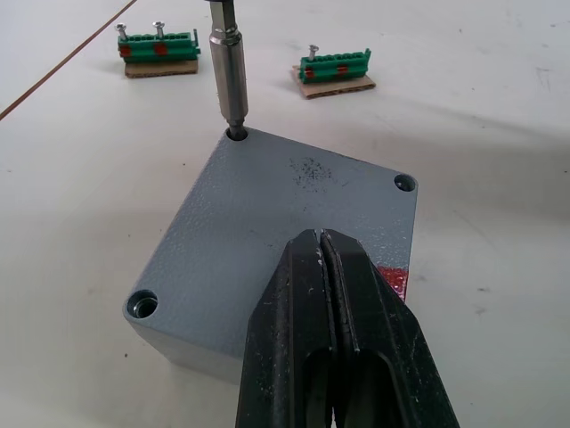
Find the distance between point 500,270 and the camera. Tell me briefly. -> The z-distance from the camera to point 500,270 is 16.8cm.
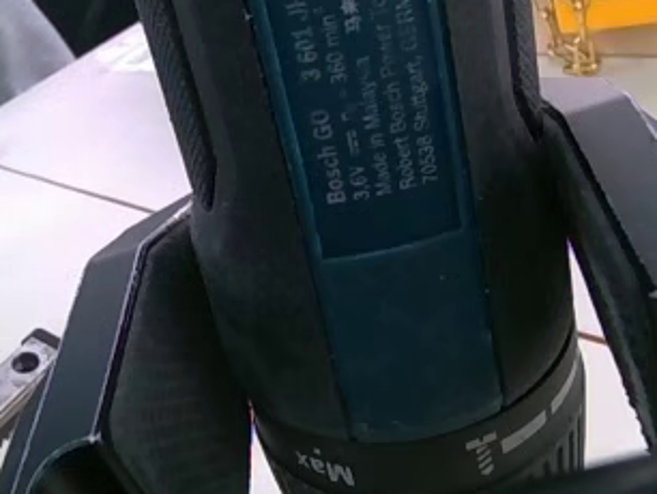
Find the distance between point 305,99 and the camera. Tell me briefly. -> The z-distance from the camera to point 305,99 is 6.3cm.
